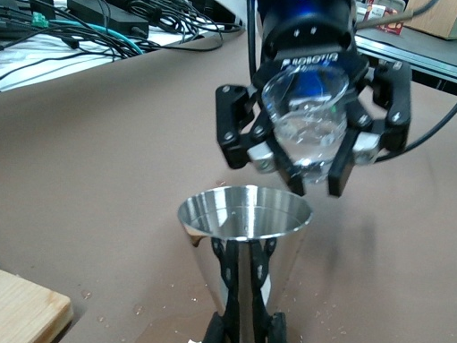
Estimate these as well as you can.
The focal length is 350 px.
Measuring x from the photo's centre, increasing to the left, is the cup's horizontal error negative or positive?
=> negative
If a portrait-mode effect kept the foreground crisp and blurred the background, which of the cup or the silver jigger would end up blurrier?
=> the cup
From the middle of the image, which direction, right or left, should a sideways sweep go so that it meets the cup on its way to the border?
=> right
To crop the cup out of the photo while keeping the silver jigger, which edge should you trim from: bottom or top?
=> top
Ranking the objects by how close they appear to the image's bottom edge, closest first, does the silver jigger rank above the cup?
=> yes
